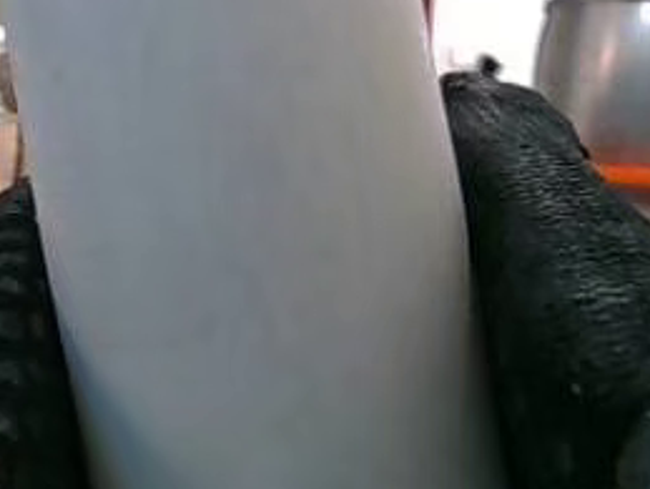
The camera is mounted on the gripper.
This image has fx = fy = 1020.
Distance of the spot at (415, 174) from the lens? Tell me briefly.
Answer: Looks like 7.1 cm.
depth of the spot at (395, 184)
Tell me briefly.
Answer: 7.0 cm or so.
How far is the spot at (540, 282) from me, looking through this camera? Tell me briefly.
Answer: Close to 6.7 cm.
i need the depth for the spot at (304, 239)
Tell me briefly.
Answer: 6.7 cm from the camera.
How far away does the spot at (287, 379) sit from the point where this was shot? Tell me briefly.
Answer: 6.7 cm, roughly.
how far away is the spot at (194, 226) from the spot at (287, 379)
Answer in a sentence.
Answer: My estimate is 1.2 cm.
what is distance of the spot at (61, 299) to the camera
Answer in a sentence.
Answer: It's roughly 7.1 cm from the lens.
